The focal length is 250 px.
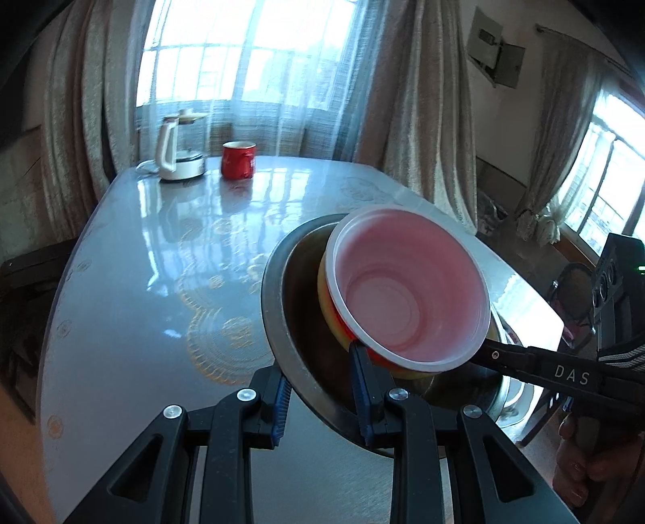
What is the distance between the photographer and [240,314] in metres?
0.260

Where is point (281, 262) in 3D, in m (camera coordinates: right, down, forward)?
(-0.022, -0.011, 0.136)

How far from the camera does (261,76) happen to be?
2.755ft

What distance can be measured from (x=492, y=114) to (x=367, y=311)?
2.572 metres

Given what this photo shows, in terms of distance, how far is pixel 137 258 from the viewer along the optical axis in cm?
28.4

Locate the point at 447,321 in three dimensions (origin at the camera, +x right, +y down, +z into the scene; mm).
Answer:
(88, 28, 154)

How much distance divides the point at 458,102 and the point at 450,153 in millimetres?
332

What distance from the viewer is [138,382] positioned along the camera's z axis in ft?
0.551

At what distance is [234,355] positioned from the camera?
0.723ft

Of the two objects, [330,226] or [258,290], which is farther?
[258,290]

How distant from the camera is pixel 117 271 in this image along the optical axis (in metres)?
0.255

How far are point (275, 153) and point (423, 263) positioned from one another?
1005 millimetres

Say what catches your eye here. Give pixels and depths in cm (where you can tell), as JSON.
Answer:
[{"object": "white kettle", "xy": [174, 155], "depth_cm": 44.0}, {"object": "table", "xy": [161, 250], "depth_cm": 30.8}, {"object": "bright window", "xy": [246, 53]}, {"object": "red mug", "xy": [238, 160], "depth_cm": 51.4}, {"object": "pink bowl", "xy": [407, 290], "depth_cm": 18.1}, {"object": "steel bowl", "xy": [282, 306], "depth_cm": 11.6}]

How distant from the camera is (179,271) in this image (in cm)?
28.6

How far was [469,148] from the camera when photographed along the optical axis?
1.131 metres

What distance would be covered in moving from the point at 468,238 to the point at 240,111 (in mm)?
1000

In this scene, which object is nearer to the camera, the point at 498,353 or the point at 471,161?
the point at 498,353

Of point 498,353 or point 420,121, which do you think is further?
point 420,121
